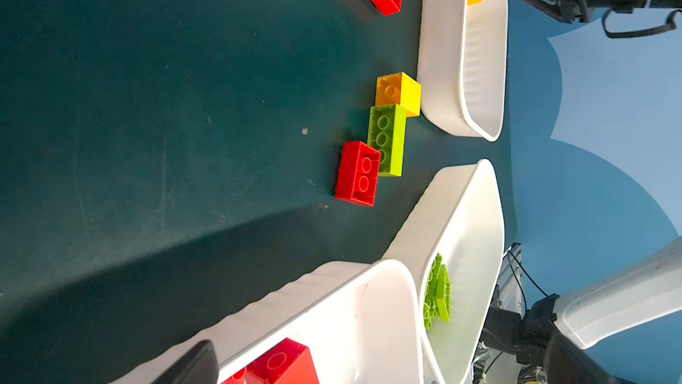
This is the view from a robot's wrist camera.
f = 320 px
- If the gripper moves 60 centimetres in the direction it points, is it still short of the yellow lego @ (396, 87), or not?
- No
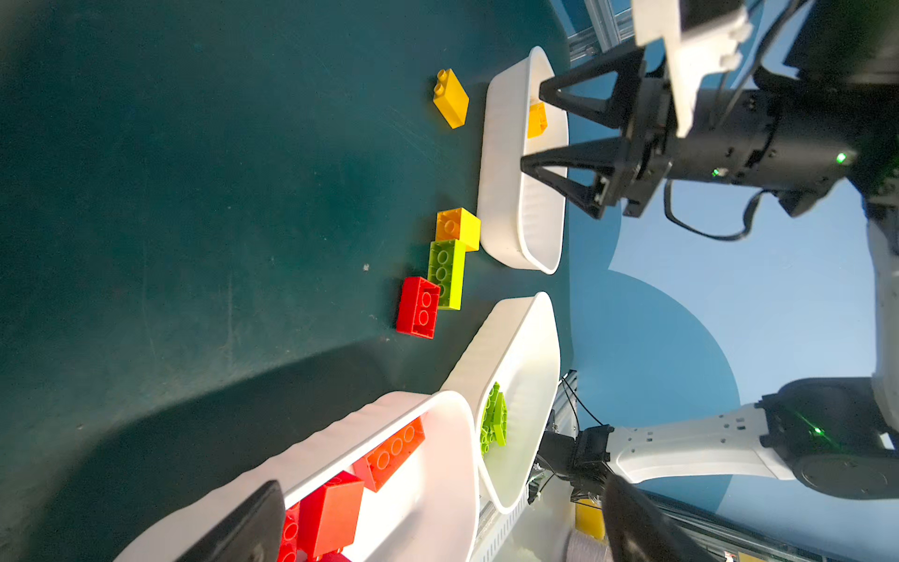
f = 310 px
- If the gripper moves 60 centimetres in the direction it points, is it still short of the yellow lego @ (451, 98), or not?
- No
